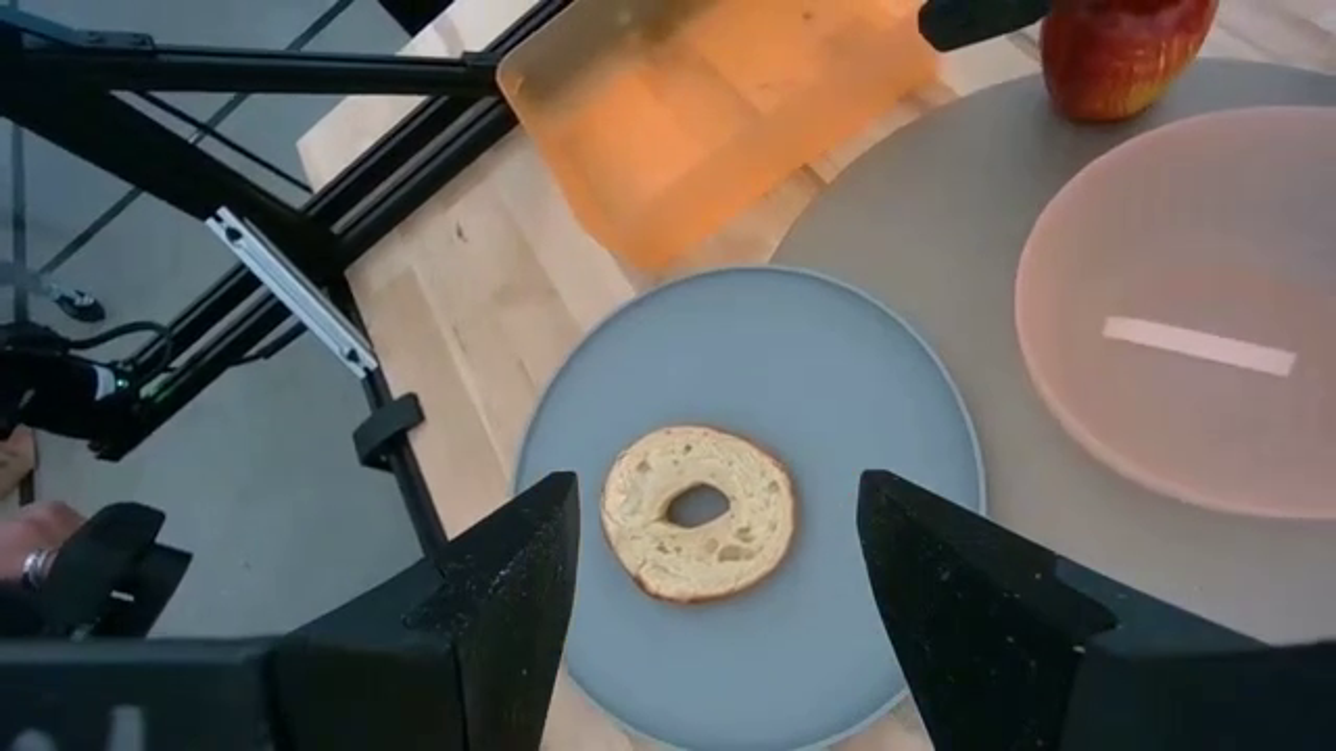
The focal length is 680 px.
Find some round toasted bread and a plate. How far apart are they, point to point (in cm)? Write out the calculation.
Round toasted bread: at (700, 512), depth ≈ 37.5 cm
Plate: at (877, 397), depth ≈ 36.2 cm
Gap across the image ≈ 11.4 cm
Depth gap = 37.5 − 36.2 = 1.3 cm
Total distance = √(gap across the image² + depth gap²) = √(11.4² + 1.3²) = 11.5 cm
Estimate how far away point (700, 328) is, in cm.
41.5
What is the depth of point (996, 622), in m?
0.070
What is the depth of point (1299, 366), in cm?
30.2
